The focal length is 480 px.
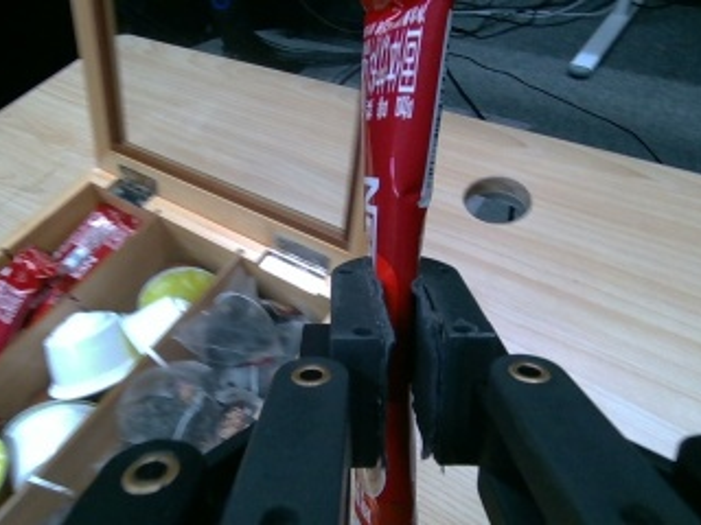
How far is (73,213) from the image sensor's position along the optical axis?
1.035ft

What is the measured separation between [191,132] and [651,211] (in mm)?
399

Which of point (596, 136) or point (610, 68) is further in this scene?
point (610, 68)

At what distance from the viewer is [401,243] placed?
0.090 meters

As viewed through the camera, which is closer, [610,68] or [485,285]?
[485,285]

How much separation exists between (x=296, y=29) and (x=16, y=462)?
175.4 centimetres

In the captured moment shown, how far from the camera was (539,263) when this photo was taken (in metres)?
0.320

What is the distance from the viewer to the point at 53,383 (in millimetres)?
249

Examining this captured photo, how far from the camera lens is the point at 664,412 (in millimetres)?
253

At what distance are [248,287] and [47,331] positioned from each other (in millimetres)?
113

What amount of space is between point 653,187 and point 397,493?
1.135ft

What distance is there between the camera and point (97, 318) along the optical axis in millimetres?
253

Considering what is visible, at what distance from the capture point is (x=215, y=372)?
0.228 meters

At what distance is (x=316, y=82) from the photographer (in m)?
0.486

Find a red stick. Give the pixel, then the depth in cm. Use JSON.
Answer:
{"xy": [401, 141], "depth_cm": 8.4}

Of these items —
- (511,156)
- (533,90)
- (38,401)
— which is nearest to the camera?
(38,401)

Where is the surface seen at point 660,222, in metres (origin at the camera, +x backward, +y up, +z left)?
(-0.328, 0.028, -0.215)

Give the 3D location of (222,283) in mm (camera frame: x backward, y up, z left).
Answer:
(-252, -11, 68)
